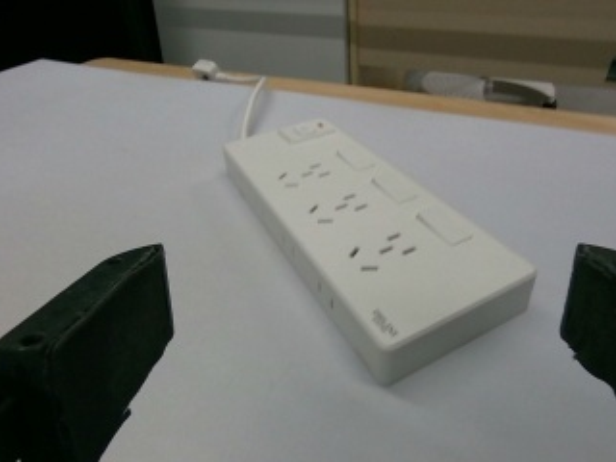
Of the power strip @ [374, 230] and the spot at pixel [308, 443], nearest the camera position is the spot at pixel [308, 443].
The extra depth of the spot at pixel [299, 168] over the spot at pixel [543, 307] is 7.8 cm.
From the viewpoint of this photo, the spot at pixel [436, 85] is 183.0 cm away.
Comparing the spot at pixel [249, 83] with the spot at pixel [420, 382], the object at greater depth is the spot at pixel [249, 83].
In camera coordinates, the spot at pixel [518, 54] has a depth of 125.6 cm.
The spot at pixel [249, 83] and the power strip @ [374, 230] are 35.5 cm apart.
